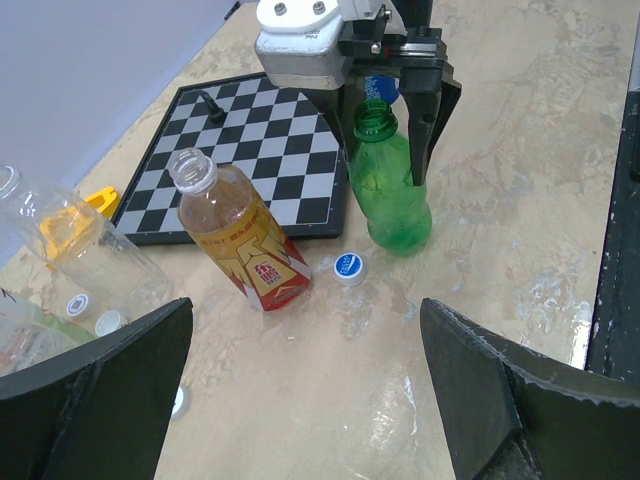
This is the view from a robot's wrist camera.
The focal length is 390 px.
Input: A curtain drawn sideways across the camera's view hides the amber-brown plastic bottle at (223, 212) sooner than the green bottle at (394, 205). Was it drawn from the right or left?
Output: left
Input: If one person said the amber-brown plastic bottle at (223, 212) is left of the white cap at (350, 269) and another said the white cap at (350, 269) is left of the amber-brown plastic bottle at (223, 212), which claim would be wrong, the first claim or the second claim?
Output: the second claim
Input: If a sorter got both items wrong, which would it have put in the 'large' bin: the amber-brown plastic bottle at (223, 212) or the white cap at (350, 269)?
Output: the white cap
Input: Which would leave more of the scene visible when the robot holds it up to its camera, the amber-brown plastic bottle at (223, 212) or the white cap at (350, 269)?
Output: the white cap
